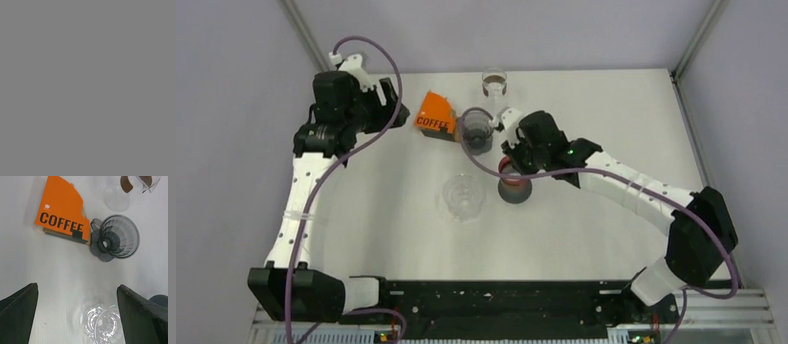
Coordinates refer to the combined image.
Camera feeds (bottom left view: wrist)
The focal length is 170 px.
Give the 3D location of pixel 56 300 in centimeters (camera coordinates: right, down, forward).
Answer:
(-6.8, 9.8, 40.8)

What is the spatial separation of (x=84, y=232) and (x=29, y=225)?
13.7 cm

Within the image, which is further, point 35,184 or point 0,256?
point 35,184

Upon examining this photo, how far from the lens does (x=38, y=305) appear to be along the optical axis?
0.393 metres

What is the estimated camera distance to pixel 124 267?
0.486 meters

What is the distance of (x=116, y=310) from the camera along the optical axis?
457 millimetres

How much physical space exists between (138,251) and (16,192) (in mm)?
367

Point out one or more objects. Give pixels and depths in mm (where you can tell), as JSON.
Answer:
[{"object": "clear glass dripper", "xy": [106, 326]}, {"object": "orange pack marked COFFEE", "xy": [63, 214], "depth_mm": 389}, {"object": "smoky grey dripper", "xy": [119, 236], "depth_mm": 453}, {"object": "brown collar", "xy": [138, 180], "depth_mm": 400}]

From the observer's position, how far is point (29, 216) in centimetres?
41.9

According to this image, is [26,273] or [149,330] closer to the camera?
[149,330]

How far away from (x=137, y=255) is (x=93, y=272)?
150mm

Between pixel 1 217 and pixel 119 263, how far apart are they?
32.6cm

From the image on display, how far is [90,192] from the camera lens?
1.602 ft

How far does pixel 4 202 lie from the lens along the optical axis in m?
0.405

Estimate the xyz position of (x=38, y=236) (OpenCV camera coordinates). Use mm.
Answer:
(-112, -58, 419)

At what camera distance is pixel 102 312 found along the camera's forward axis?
0.435 m

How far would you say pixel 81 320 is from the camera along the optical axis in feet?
1.384

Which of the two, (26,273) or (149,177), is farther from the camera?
(149,177)
